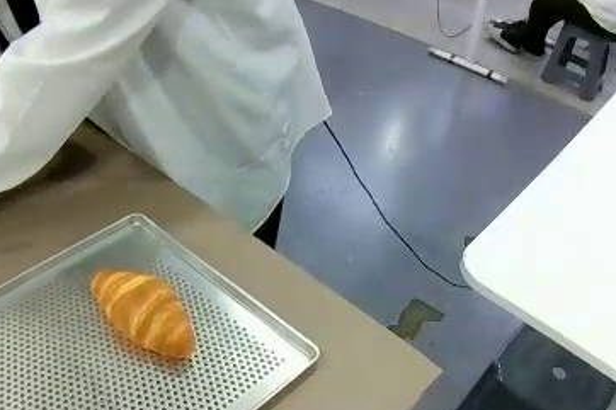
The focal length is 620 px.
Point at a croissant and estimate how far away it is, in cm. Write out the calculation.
Pixel: (147, 312)
Opposite edges: (115, 334), (176, 294)
Span in pixels = √((176 − 115)² + (334 − 294)²) = 73 px
True span ≈ 7.5 cm
Depth = focal length × true span ÷ span in pixels = 620 × 7.5 ÷ 73 = 63.7 cm
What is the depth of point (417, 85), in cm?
301.4
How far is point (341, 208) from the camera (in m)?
2.232
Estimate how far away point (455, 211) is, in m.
2.266
